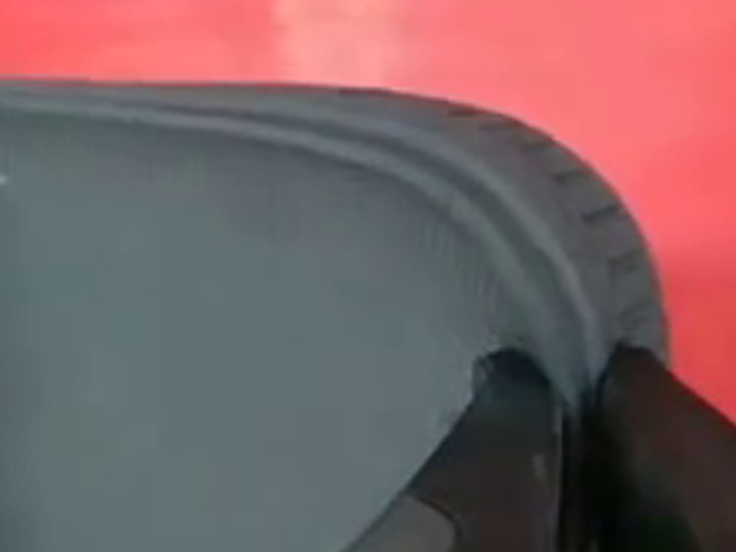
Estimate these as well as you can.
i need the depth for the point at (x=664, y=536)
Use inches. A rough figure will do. 3 inches.
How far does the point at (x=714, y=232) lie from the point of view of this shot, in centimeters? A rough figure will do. 29 centimeters.
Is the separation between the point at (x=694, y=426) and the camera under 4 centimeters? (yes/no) No.
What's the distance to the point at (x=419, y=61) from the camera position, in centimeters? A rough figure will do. 32 centimeters.
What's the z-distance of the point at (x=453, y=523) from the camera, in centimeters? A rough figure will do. 7 centimeters.
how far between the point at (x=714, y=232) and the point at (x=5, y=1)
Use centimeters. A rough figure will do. 23 centimeters.
